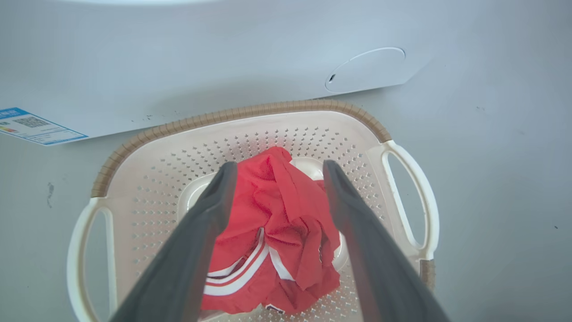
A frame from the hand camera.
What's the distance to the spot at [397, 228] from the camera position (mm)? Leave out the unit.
252
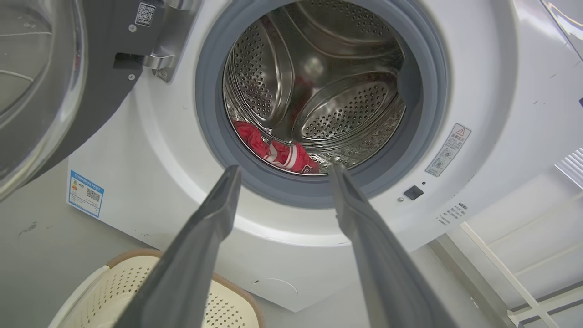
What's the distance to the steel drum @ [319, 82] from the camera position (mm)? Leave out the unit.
668
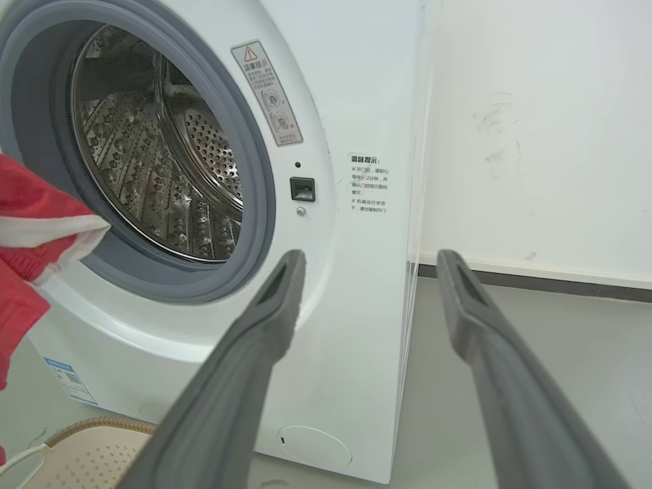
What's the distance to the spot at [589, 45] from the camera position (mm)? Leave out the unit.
614
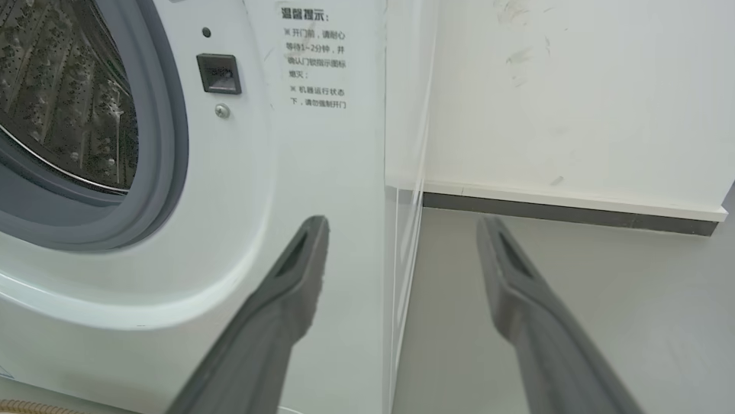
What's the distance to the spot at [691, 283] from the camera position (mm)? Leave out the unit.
695
